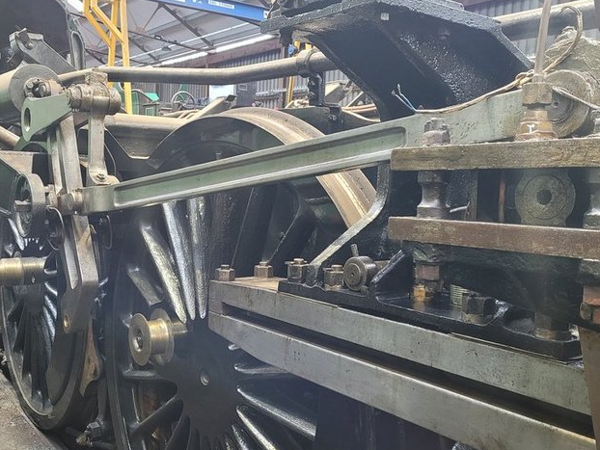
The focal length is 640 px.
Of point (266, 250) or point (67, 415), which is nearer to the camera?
point (266, 250)

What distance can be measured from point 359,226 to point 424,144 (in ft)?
0.96

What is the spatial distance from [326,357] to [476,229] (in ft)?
1.34

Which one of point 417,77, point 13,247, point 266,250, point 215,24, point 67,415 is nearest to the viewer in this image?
point 417,77

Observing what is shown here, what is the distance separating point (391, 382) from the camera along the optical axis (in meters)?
1.02

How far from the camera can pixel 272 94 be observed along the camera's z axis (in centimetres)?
1107

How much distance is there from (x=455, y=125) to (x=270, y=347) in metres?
0.58

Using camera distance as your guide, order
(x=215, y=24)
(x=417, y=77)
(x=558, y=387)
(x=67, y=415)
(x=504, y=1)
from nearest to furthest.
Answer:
(x=558, y=387)
(x=417, y=77)
(x=67, y=415)
(x=504, y=1)
(x=215, y=24)

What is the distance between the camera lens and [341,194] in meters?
1.46

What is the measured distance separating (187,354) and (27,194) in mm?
944

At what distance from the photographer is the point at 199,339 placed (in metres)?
1.85

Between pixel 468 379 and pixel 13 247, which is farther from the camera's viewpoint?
pixel 13 247

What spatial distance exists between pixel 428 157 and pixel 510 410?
0.37 metres

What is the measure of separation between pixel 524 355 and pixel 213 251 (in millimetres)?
1165

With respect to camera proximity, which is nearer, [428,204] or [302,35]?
[428,204]

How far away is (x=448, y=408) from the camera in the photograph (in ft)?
3.09

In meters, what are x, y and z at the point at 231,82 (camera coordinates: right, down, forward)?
(-0.28, -0.57, 2.54)

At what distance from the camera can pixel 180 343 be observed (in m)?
1.90

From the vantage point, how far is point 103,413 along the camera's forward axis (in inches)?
98.1

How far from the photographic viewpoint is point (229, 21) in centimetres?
1372

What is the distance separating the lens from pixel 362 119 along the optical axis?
6.93 feet

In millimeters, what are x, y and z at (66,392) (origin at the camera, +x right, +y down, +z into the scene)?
(-1016, 729, 2692)

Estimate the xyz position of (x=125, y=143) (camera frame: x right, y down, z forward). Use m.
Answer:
(-0.71, -0.34, 2.58)
